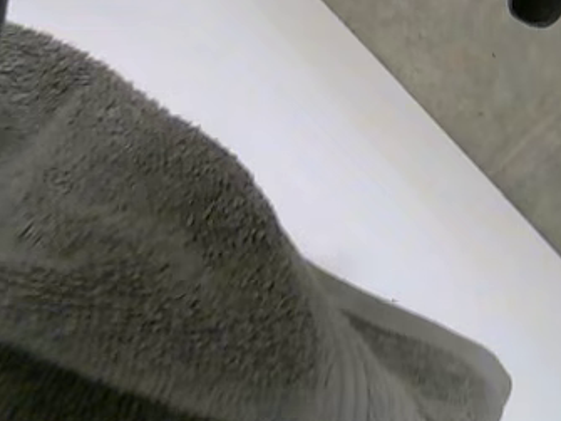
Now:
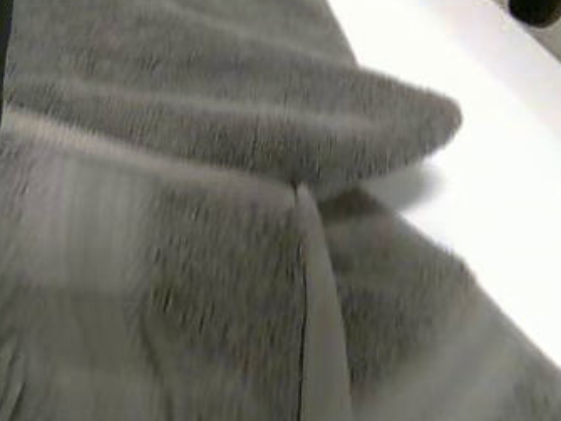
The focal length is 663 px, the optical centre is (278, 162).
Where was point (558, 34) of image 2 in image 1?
[484, 144]
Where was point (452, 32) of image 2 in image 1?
[378, 146]
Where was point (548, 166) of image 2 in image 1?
[475, 309]
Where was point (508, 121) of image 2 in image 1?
[434, 255]
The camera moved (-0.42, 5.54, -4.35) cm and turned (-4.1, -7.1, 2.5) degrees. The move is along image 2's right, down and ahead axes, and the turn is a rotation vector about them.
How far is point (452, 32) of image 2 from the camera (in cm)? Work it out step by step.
In image 1: (378, 146)
Lens distortion: small
Corrected for the turn = (378, 146) rotated by (4.1, 7.1, -2.5) degrees = (463, 91)
Disparity in y = 91 - 32 = 59 px
Pixels from centre = 91 - 162 = -71 px
Depth = (focal length * move down - pixels from centre * move ahead) / disparity = (663 * 5.54 - (-71) * (-4.35)) / 59 = (3673.02 - 308.85) / 59 = 3364.17 / 59 = 57.0 cm
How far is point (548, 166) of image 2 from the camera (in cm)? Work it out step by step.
In image 1: (475, 309)
Lens distortion: small
Corrected for the turn = (475, 309) rotated by (4.1, 7.1, -2.5) degrees = (571, 255)
Disparity in y = 255 - 166 = 89 px
Pixels from centre = 255 - 162 = 93 px
Depth = (focal length * move down - pixels from centre * move ahead) / disparity = (663 * 5.54 - 93 * (-4.35)) / 89 = (3673.02 - (-404.55)) / 89 = 4077.57 / 89 = 45.8 cm
